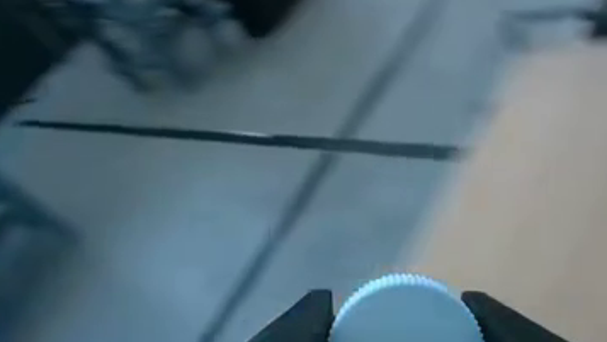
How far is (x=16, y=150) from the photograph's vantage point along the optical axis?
4.275m

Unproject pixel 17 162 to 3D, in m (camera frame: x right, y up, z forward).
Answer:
(-2.003, 0.048, 4.093)

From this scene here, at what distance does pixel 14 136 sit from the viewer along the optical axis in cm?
450.3

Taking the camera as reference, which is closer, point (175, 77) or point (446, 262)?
point (446, 262)

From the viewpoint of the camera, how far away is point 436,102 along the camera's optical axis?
2.174 m

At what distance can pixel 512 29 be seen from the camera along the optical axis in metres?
2.246

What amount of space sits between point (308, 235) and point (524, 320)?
192.3cm

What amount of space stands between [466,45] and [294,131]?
2.738 feet

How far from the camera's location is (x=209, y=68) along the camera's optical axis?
3.546m

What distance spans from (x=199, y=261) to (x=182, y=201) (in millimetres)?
469

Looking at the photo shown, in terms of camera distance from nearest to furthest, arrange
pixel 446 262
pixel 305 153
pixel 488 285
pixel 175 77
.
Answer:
pixel 488 285 → pixel 446 262 → pixel 305 153 → pixel 175 77

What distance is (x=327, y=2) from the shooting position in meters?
3.340

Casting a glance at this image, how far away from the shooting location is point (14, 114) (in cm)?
443.4

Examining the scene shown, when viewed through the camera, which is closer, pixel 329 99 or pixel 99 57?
pixel 329 99

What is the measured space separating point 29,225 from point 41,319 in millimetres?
623

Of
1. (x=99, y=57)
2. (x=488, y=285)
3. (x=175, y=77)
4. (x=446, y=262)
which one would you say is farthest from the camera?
(x=99, y=57)

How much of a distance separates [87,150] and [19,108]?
113.0 centimetres

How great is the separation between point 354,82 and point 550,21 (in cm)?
86.4

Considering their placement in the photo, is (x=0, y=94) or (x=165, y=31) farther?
(x=0, y=94)

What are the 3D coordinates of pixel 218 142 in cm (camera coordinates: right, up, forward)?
(-41.9, 13.9, 284.7)

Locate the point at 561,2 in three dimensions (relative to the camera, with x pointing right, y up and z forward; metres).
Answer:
(1.049, 0.682, 2.204)

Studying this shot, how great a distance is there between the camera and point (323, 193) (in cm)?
211.8

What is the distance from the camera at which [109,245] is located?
2.694 meters
